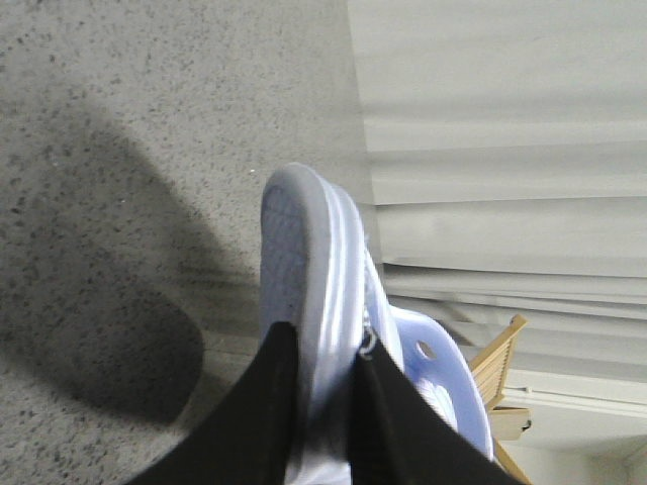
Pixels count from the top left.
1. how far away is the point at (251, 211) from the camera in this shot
approx. 33.4 centimetres
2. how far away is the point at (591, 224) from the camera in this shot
approx. 80.8 centimetres
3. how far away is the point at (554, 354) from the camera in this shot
approx. 120.6 centimetres
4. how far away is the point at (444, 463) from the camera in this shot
approx. 6.6 centimetres
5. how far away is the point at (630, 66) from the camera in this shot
approx. 58.0 centimetres
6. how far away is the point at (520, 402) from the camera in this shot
approx. 147.6 centimetres
